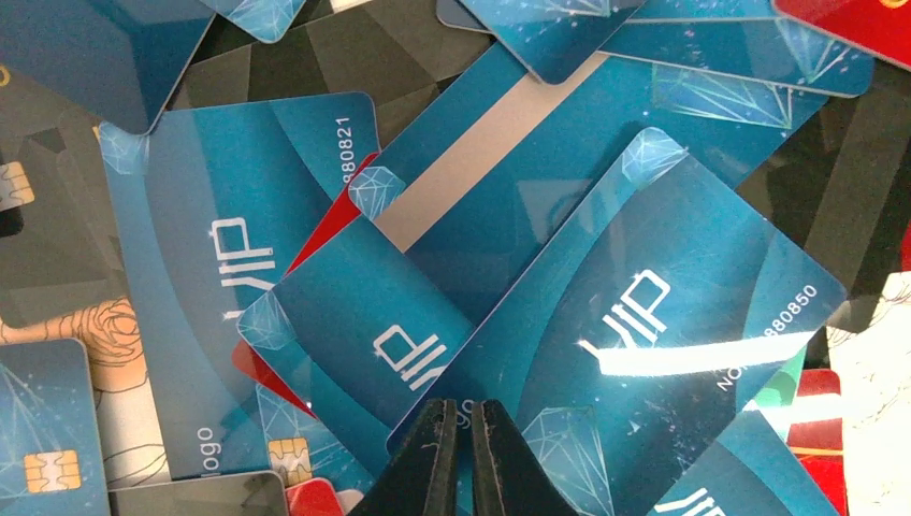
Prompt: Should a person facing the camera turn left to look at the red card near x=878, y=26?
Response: yes

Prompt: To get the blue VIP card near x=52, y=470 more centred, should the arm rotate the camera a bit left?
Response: yes

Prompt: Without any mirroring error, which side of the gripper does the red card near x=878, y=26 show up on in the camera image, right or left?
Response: right

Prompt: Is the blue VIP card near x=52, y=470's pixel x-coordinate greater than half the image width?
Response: no

